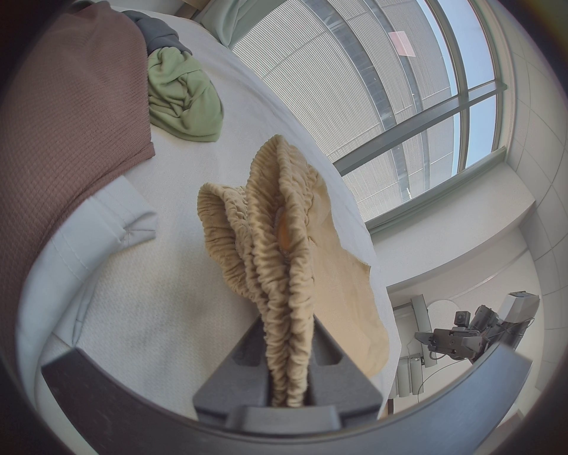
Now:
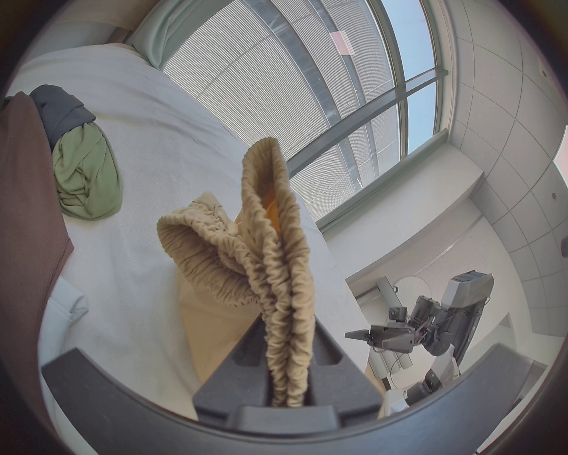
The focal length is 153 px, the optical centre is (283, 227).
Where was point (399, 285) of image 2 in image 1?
[431, 308]
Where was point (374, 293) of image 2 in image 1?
[407, 309]
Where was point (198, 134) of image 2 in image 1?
[274, 108]
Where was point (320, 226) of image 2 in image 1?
[368, 228]
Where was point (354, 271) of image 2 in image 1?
[395, 281]
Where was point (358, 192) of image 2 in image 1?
[408, 202]
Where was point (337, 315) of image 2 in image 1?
[383, 318]
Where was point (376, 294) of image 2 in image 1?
[408, 311]
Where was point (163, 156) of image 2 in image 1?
[251, 114]
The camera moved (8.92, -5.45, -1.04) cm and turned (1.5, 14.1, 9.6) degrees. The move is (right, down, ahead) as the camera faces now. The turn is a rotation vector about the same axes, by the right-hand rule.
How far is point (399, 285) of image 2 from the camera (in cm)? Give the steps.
Same point in image 1: (431, 308)
Lens distortion: too large to triangulate
Depth ≈ 198.0 cm
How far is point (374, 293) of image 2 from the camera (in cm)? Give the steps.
Same point in image 1: (407, 309)
Lens distortion: too large to triangulate
Depth ≈ 204.5 cm
